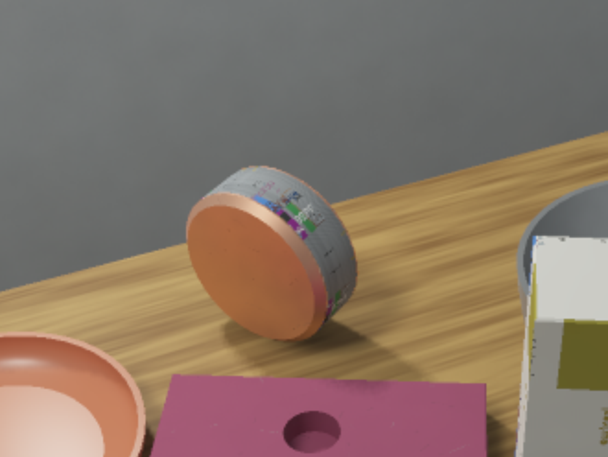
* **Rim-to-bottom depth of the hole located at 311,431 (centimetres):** 1.3
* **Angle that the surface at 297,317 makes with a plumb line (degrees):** 0
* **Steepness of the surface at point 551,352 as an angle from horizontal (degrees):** 90
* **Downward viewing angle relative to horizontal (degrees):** 37
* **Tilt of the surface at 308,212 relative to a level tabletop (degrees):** 35
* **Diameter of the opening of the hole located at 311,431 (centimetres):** 2.6
